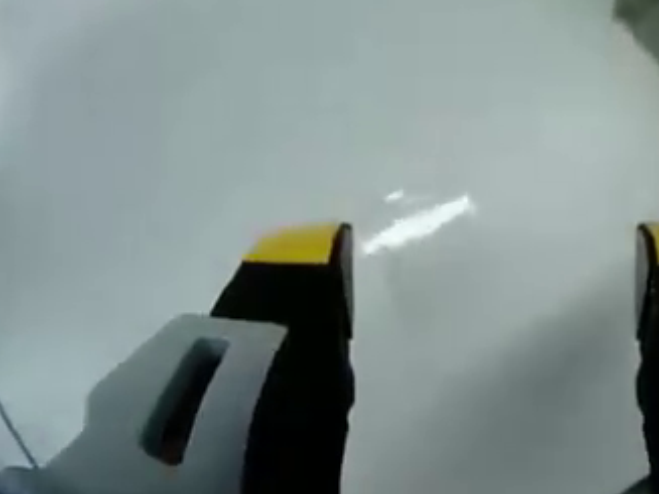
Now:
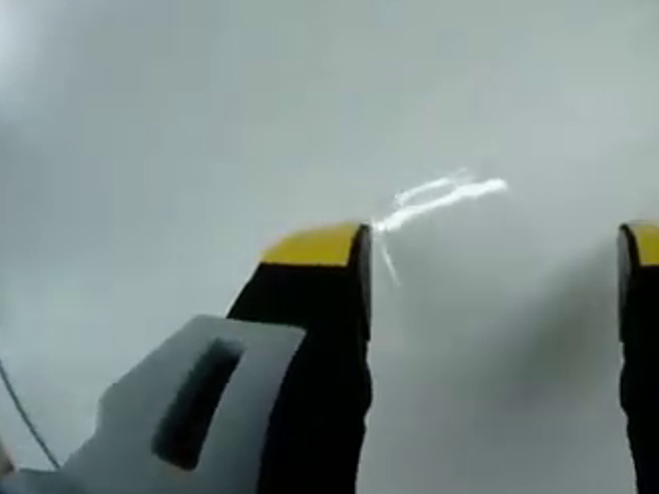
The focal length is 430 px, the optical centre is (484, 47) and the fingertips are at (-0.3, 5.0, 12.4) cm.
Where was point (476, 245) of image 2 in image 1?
[450, 258]
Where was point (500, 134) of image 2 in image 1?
[461, 159]
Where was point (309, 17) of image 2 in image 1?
[284, 62]
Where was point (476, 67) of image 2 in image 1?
[435, 102]
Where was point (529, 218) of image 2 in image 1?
[498, 235]
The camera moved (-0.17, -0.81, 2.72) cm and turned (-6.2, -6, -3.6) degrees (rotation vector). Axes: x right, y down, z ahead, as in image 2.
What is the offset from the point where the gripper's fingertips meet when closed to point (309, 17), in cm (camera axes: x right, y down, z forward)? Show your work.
In image 1: (284, 62)
Lens distortion: too large to triangulate
Depth ≈ 18.1 cm
Right of the camera ≈ -7.8 cm
Down from the camera ≈ -1.3 cm
From the fingertips = (right, down, depth) − fingertips = (-7.8, -1.3, 18.1) − (-0.3, 5.0, 12.4) = (-7.5, -6.3, 5.7) cm
Between the fingers? no
